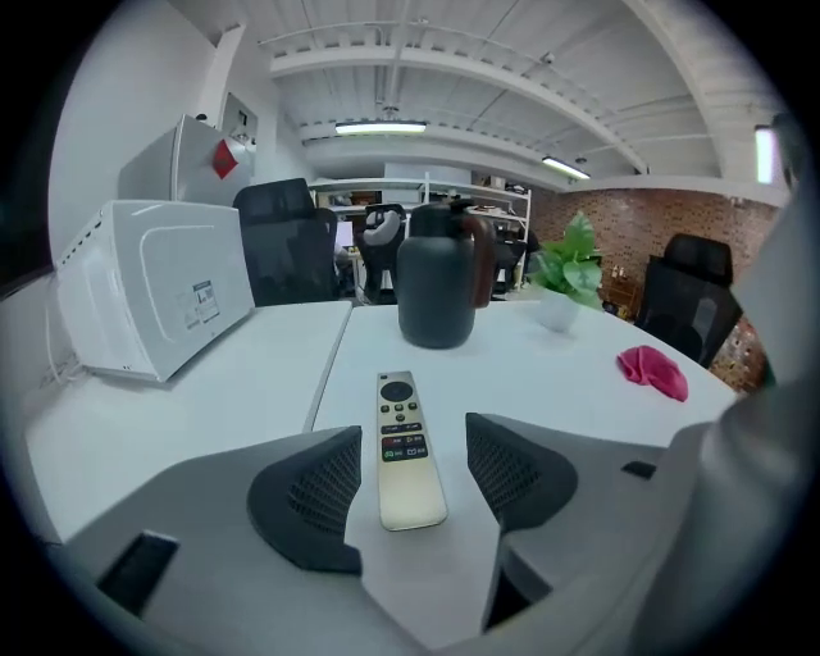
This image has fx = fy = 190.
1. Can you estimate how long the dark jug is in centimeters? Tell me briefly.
Lengthwise, the dark jug comes in at around 21.1 cm.
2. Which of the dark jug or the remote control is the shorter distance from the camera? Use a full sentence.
Comparing the dark jug and the remote control, the smaller distance from the camera belongs to the remote control.
